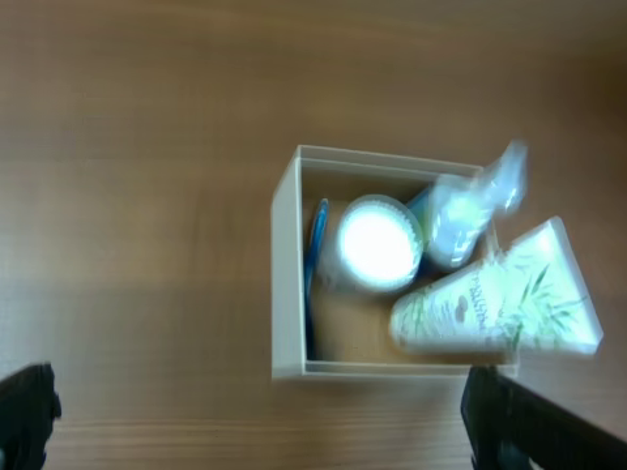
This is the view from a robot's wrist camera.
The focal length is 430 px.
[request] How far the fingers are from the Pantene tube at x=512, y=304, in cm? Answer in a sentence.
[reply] Distance from the claw tips to the Pantene tube at x=512, y=304 is estimated at 26.3 cm.
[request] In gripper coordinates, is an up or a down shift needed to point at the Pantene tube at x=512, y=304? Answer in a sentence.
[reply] To aim directly at the Pantene tube at x=512, y=304, the end effector must shift, in its own frame, down.
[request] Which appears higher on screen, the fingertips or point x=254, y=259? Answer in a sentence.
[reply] Point x=254, y=259 is higher in the picture.
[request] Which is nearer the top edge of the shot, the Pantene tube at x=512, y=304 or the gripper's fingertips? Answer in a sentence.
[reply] The Pantene tube at x=512, y=304 is nearer the top of the shot than the gripper's fingertips.
